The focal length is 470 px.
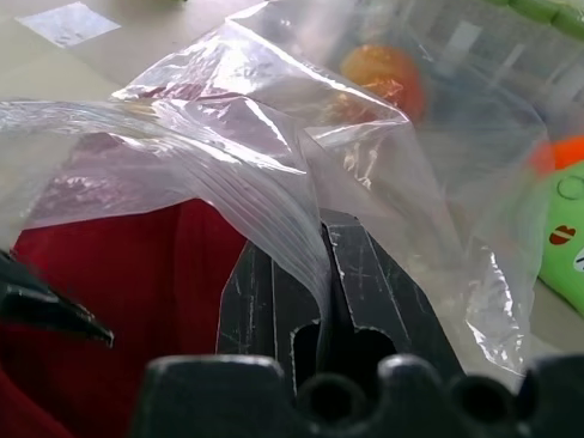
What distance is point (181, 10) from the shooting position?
0.381 m

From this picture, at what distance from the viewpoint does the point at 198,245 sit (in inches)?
5.76

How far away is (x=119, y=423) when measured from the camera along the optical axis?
0.133m

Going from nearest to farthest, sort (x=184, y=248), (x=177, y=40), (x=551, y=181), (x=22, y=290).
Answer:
(x=22, y=290) → (x=184, y=248) → (x=551, y=181) → (x=177, y=40)

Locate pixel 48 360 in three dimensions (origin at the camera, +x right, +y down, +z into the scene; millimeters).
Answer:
(-72, 42, 138)

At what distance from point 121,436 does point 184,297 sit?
4.2 centimetres

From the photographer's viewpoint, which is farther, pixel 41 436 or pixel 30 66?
pixel 30 66

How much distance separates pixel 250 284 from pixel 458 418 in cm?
3.3

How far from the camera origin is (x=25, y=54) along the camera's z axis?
0.260 metres

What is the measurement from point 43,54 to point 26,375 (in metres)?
0.206

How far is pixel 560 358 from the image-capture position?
61mm

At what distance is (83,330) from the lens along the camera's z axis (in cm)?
12.1

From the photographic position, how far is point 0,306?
10.3cm

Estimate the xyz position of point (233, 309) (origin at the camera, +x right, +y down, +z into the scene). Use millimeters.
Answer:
(-8, 13, 69)

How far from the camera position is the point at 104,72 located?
269 mm

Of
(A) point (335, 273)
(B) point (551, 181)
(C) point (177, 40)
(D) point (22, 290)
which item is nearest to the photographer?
(A) point (335, 273)

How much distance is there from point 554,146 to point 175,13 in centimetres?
29.2

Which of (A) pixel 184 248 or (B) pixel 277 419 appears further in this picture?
(A) pixel 184 248

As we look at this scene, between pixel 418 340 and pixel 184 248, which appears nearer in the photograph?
pixel 418 340

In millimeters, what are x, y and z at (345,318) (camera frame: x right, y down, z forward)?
(7, 14, 68)

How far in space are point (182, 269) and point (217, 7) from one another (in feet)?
1.084

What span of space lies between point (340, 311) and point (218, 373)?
0.066 ft

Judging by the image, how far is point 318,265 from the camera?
0.076 meters
